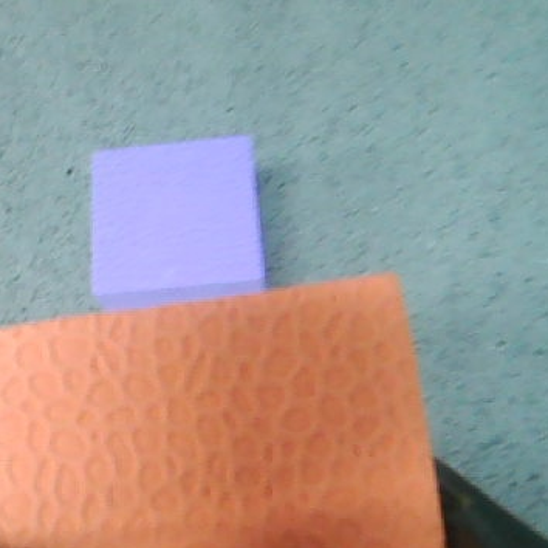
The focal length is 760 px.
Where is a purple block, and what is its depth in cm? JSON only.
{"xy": [177, 229], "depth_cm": 26.7}
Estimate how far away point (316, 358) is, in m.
0.100
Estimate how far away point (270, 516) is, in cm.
9.6
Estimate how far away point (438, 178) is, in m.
0.330
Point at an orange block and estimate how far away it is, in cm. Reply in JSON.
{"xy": [208, 508], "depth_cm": 9.6}
